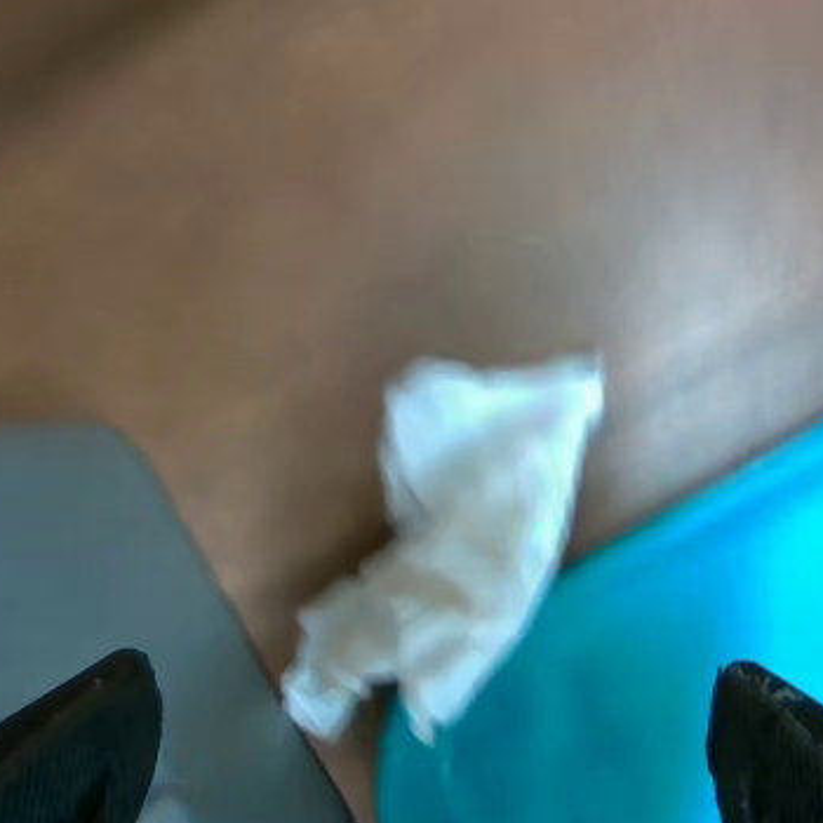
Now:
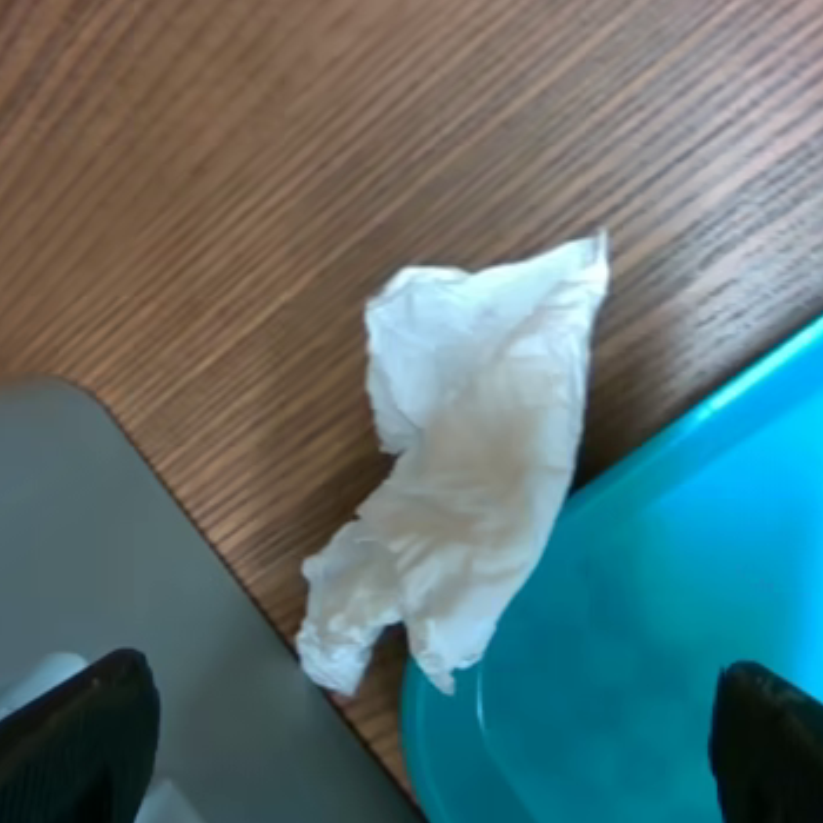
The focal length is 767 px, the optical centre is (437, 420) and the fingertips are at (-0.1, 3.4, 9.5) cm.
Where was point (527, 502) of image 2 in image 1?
[517, 583]
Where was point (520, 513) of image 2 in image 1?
[510, 592]
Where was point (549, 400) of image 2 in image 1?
[542, 500]
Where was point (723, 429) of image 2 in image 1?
[682, 541]
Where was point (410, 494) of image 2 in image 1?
[413, 565]
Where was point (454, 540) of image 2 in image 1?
[449, 608]
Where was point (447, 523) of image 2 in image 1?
[444, 593]
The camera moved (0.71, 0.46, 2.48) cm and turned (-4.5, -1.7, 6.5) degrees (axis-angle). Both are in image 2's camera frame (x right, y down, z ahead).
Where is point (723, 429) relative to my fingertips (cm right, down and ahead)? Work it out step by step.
Same point in image 1: (682, 541)
Lens distortion: small, but the shift is too small to rely on once the turn is undone
Depth ≈ 16.3 cm
Right of the camera = (x - centre x) · depth / focal length = (723 - 437) · 16.3 / 767 = 6.1 cm
Down from the camera = (y - centre y) · depth / focal length = (429 - 420) · 16.3 / 767 = 0.2 cm
Offset = (right, down, depth) - fingertips = (6.1, 0.2, 16.3) - (-0.1, 3.4, 9.5) = (6.2, -3.2, 6.8) cm
If I closed now, would that point be between the fingertips? no
